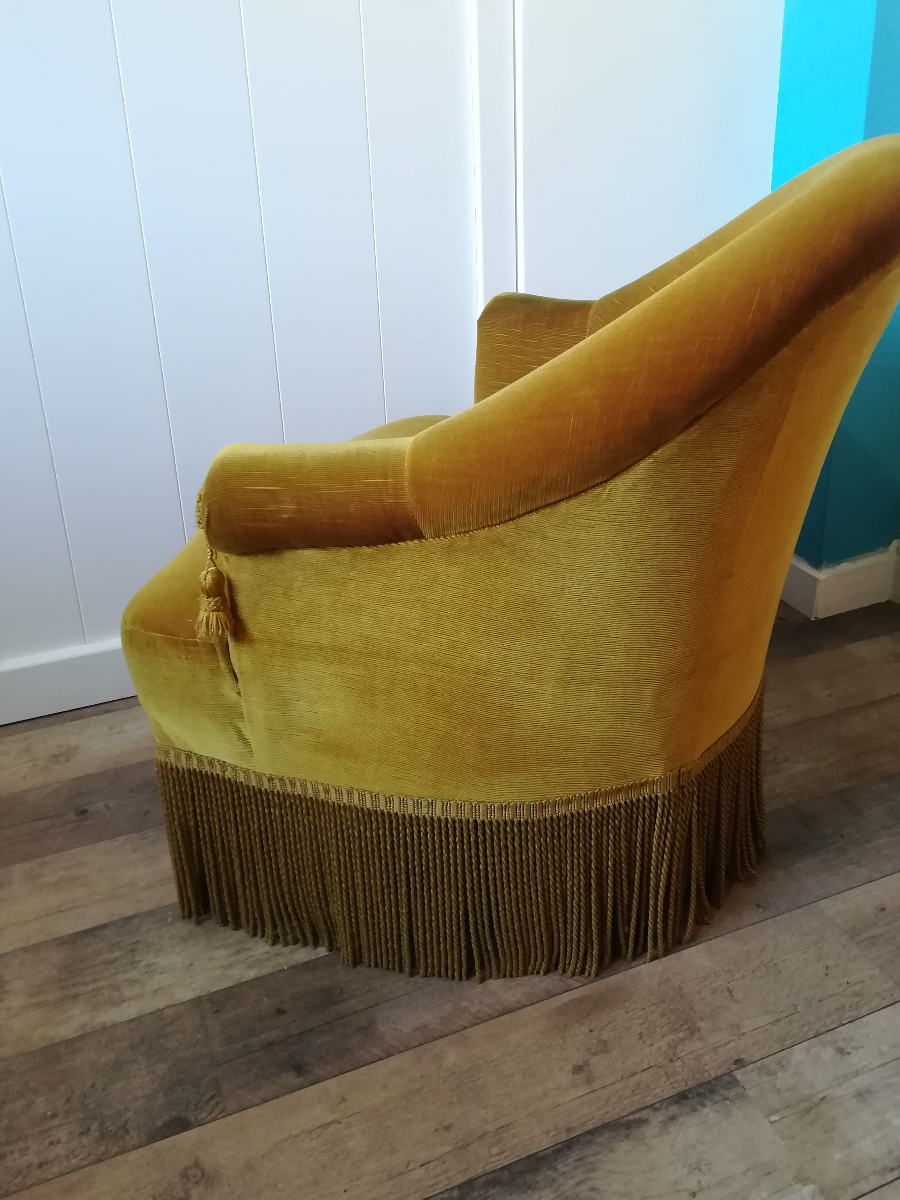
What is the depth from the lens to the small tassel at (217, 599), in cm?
86.7
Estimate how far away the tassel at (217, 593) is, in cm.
86.7
